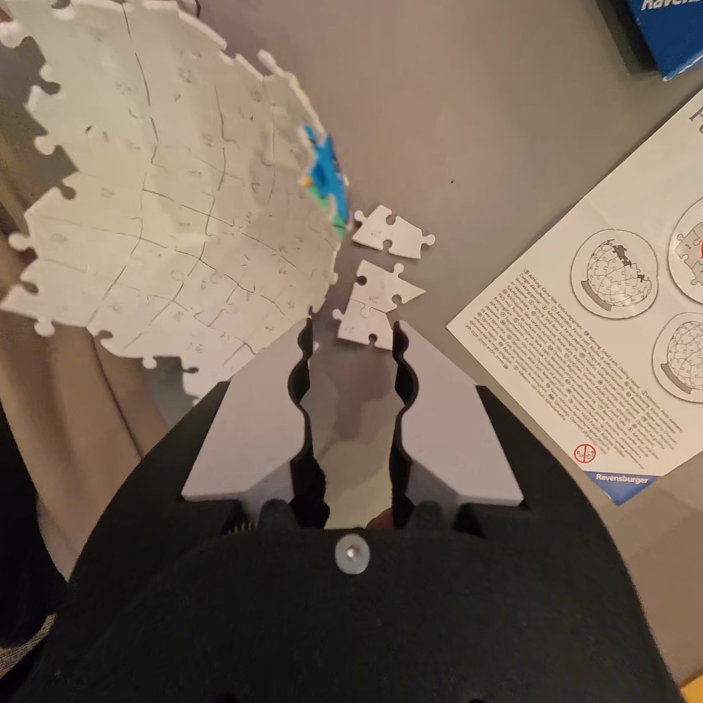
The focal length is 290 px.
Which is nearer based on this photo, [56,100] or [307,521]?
[56,100]

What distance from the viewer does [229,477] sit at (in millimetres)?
65

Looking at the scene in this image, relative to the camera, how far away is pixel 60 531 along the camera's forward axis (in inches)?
7.43

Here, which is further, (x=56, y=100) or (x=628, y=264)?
(x=628, y=264)

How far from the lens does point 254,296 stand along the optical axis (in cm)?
15.6

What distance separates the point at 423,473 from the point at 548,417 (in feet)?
0.48

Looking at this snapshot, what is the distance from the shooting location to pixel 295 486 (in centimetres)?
7.3

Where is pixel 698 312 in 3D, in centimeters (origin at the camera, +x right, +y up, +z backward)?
(19.6, 2.2, -16.7)

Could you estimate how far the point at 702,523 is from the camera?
0.573 ft

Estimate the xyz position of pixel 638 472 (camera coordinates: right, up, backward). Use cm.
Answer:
(16.8, -7.1, -17.3)

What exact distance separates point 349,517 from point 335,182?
0.595 ft

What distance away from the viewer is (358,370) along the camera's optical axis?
6.98 inches

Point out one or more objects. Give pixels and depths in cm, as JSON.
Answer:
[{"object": "beige cloth", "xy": [76, 418], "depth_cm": 19.9}, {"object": "part-built puzzle ball shell", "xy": [171, 209], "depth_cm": 14.0}]

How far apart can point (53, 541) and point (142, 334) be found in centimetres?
17.1

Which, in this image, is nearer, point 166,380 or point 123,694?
point 123,694

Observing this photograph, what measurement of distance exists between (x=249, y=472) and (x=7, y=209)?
256mm

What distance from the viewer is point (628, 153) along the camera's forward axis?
0.537 ft

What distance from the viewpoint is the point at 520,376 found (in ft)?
0.57
